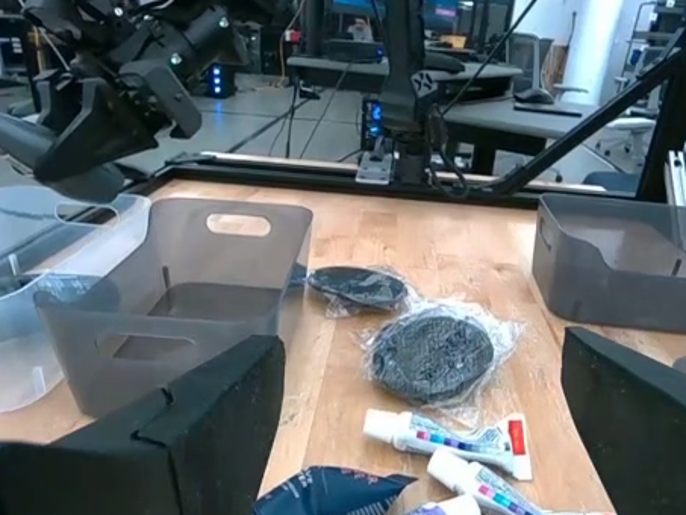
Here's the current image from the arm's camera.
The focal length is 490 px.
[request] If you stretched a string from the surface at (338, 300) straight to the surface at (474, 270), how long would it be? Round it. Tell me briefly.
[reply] The distance is about 17 centimeters.
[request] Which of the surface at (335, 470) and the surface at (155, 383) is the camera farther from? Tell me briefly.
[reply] The surface at (155, 383) is more distant.
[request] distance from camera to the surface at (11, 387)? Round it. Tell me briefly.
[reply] Approximately 34 centimeters.
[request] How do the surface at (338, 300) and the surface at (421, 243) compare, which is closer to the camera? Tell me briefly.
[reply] The surface at (338, 300) sits closer.
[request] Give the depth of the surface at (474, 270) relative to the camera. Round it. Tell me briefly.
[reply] Somewhere near 54 centimeters.
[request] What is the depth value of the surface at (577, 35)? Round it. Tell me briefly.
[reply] The camera is 411 centimeters from the surface at (577, 35).
